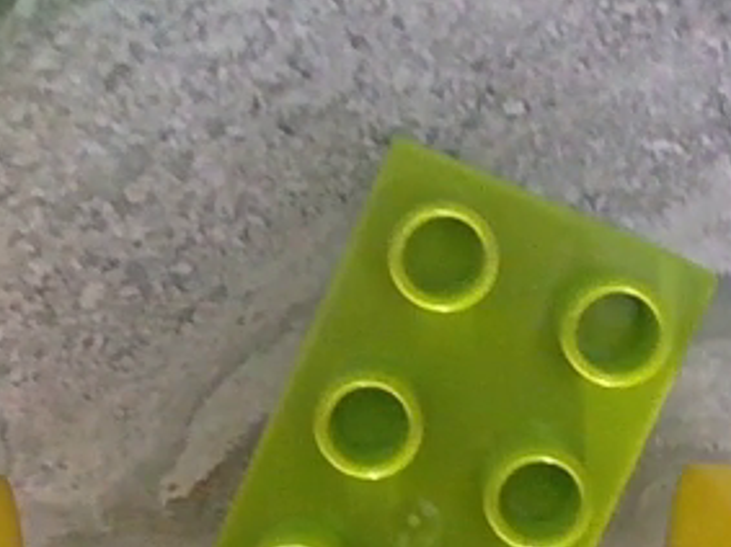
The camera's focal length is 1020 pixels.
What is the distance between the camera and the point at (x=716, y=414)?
11.3 cm.

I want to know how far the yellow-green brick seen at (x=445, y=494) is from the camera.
9.8 cm.

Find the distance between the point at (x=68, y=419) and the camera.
11.5 cm.

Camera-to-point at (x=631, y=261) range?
9.3 cm.

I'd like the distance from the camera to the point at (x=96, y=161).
11.0 cm.

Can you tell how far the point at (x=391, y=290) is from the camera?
9.5 cm.

